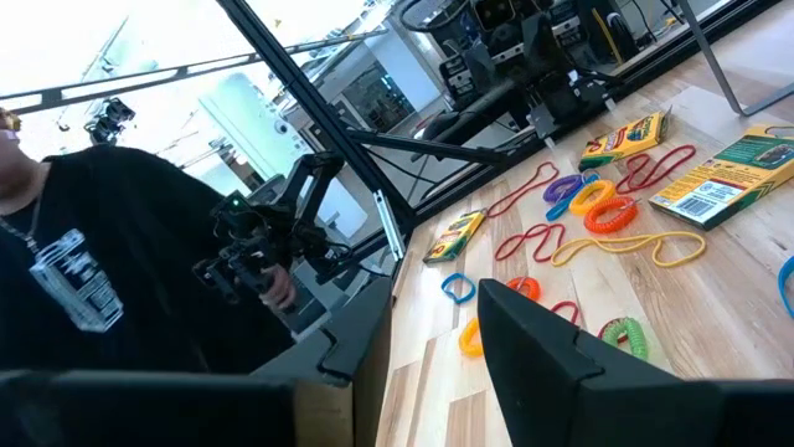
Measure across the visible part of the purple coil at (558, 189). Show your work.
Physical size ≈ 5.4 cm
Edge pixels: (543, 198), (581, 177)
Apparent size = √((581 - 543)² + (198 - 177)²) = 43 px
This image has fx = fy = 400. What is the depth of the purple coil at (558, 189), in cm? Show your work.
Distance = focal length · physical size / apparent size = 400 · 5.4 / 43 = 50.2 cm
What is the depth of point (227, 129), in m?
4.10
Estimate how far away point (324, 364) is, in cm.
6.2
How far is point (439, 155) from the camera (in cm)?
75.4
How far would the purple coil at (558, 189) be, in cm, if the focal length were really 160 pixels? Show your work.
Distance = focal length · physical size / apparent size = 160 · 5.4 / 43 = 20.1 cm
